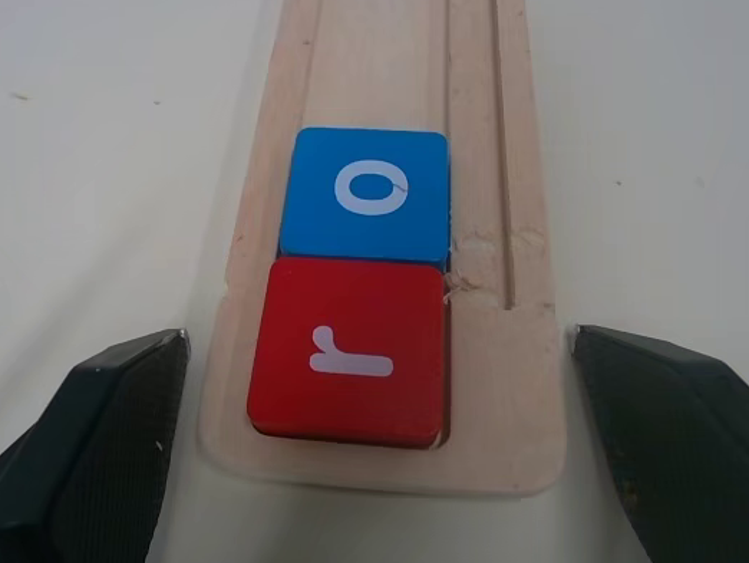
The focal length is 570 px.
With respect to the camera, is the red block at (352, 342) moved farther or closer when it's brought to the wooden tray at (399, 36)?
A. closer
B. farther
B
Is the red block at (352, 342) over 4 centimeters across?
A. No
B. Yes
A
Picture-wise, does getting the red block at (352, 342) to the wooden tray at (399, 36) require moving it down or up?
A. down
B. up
B
